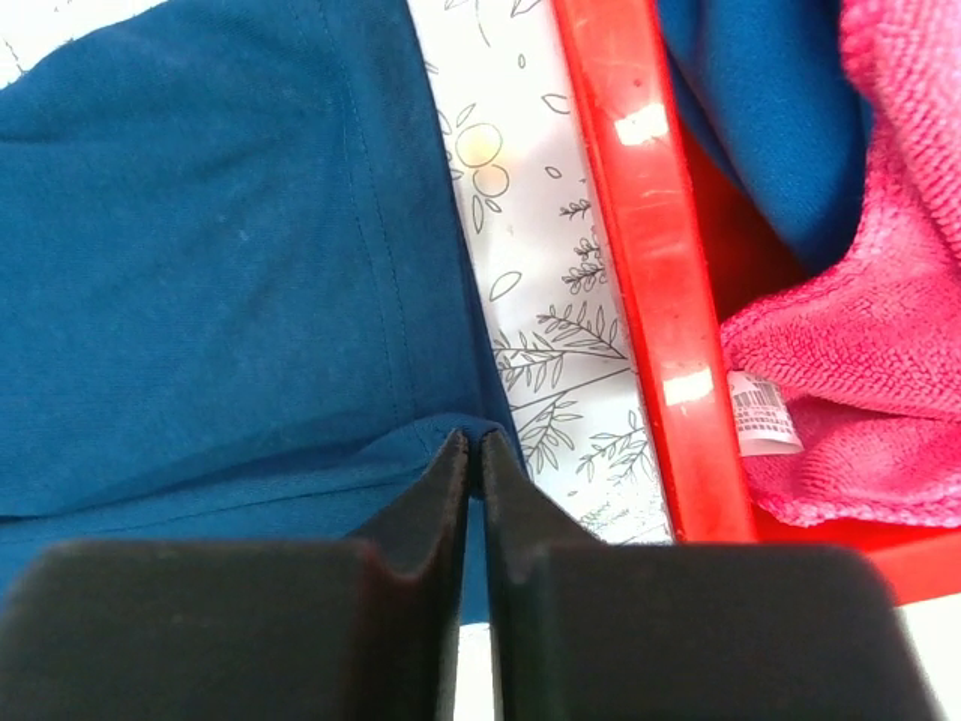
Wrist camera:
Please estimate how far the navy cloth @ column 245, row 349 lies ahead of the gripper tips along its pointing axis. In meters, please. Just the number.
0.036

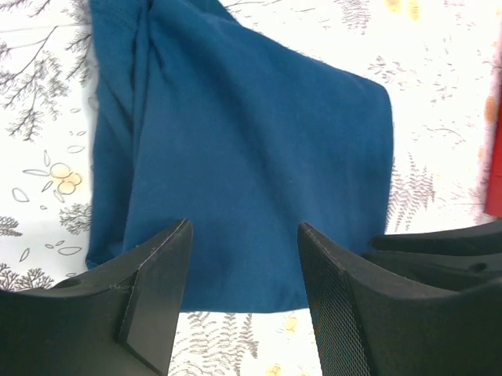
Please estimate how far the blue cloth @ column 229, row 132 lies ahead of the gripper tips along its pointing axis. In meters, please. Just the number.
0.068

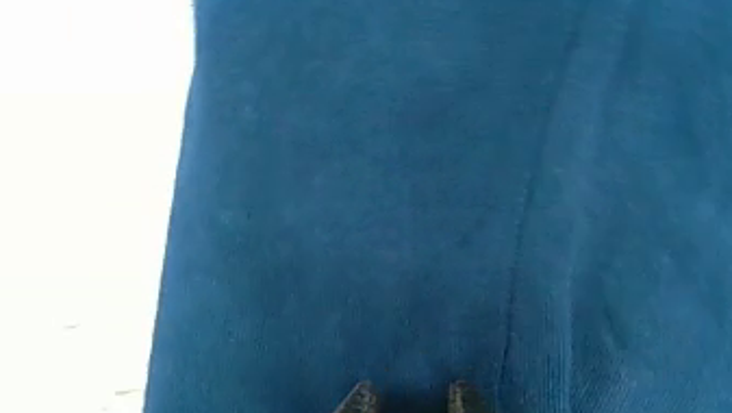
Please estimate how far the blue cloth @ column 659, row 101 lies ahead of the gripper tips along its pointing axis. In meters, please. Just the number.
0.029

